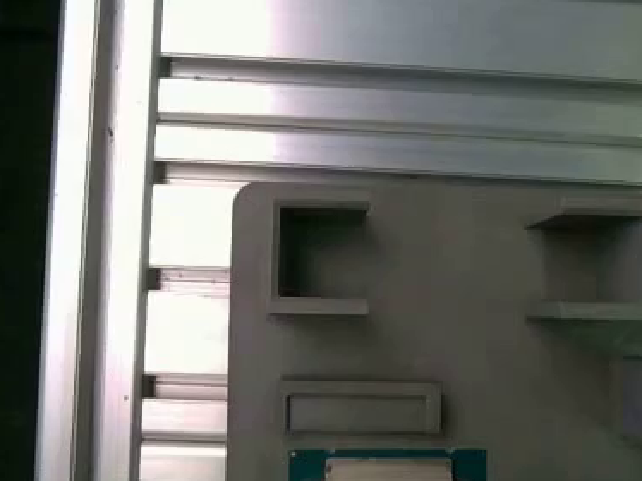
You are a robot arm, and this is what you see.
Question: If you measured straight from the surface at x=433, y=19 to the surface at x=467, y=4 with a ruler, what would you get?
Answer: 0.015 meters

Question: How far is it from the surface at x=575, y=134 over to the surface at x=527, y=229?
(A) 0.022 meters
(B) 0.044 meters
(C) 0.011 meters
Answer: (B)

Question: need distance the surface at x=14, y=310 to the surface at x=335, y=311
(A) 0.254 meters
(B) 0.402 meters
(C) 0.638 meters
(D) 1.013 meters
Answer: (D)

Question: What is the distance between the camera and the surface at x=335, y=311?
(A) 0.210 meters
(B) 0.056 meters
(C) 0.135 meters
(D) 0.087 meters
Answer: (A)

